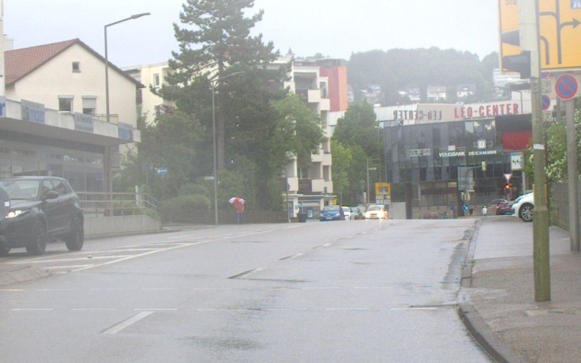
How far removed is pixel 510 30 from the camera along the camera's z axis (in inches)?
1186

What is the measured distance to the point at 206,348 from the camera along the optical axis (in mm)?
16216

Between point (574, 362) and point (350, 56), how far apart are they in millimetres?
16978

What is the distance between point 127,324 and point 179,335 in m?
1.39

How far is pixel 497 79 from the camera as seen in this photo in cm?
3017

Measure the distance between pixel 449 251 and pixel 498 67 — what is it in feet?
9.91

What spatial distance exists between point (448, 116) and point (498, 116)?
79 centimetres

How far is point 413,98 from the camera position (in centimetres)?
3033

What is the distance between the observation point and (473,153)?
3022cm

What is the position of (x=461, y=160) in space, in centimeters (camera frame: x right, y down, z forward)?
(273, -34, 3022)

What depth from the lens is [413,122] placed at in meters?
30.4

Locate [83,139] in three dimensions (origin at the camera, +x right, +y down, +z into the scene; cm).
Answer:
(-769, -155, 6984)

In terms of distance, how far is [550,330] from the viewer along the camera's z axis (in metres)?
16.3

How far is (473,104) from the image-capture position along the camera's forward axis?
99.1 feet

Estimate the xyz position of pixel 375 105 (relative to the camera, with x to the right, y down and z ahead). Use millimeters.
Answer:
(1360, -1219, 30322)

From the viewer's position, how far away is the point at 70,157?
6773cm

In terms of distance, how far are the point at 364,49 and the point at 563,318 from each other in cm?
1339
